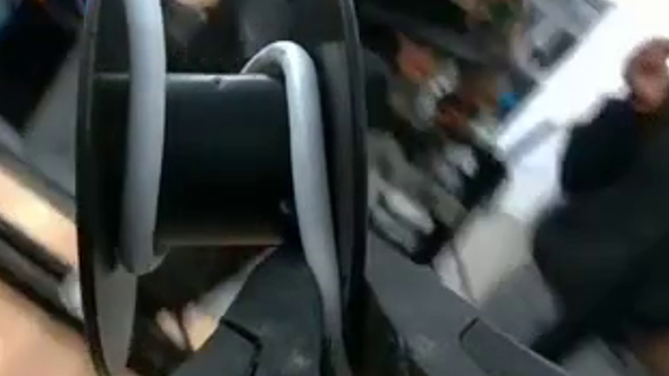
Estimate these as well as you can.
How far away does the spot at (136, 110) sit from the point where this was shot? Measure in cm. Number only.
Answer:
10.3
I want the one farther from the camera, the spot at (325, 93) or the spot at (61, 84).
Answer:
spot at (61, 84)
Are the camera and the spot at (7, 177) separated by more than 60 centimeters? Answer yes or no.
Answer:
Yes.
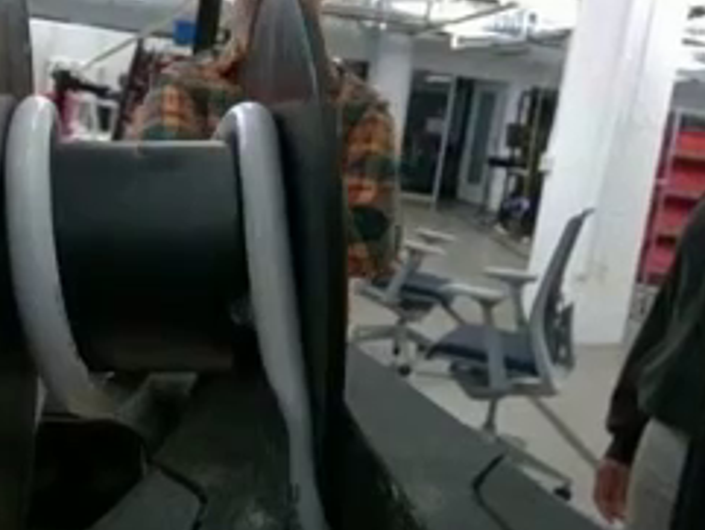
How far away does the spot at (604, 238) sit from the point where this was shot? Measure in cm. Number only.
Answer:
495.0
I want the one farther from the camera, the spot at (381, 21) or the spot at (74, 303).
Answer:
spot at (381, 21)
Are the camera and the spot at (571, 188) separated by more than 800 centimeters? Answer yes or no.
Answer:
No.
